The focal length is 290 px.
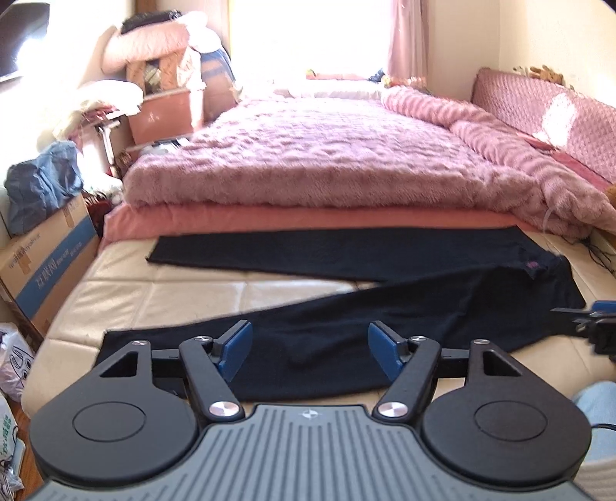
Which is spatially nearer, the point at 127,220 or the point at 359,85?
the point at 127,220

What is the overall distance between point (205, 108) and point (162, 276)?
201.8 cm

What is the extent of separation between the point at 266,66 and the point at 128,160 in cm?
147.9

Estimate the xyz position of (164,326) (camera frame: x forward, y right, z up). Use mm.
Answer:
(437, -246, -116)

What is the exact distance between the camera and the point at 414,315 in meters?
0.443

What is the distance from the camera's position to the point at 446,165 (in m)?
0.747

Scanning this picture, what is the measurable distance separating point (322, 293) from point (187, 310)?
0.241 metres

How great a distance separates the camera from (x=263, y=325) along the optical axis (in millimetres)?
437

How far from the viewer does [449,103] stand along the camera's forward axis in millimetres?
1373

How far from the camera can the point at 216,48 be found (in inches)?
68.12

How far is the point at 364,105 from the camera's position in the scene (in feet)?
6.144

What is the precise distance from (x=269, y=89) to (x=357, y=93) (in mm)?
720

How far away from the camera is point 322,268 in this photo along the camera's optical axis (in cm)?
54.4

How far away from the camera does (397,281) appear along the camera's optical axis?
19.12 inches

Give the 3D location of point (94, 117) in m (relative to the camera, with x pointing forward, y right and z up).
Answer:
(1.103, -1.169, 0.769)

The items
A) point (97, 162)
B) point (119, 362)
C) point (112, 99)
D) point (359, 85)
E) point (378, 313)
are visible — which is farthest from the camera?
point (359, 85)

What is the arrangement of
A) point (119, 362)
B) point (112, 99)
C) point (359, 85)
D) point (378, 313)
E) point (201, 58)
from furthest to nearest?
point (359, 85)
point (201, 58)
point (112, 99)
point (378, 313)
point (119, 362)

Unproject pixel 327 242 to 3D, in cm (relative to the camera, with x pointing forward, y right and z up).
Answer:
(61.6, 4.0, 3.3)

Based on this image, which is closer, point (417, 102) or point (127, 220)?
point (127, 220)

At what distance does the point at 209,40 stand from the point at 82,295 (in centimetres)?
200.7

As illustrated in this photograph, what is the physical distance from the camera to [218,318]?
448 mm

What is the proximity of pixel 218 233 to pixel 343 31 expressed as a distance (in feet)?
8.009

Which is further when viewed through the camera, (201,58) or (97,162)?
(201,58)
